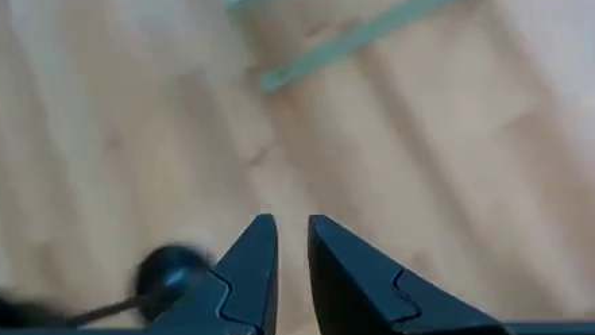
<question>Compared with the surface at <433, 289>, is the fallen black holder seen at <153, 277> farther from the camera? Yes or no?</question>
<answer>Yes.</answer>
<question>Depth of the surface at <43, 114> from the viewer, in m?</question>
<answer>The surface at <43, 114> sits about 0.35 m away.</answer>
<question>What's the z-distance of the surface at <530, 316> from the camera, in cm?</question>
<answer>About 31 cm from the camera.</answer>
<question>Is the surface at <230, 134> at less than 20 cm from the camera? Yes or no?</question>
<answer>No.</answer>
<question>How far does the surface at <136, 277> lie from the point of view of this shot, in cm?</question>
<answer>Roughly 32 cm.</answer>
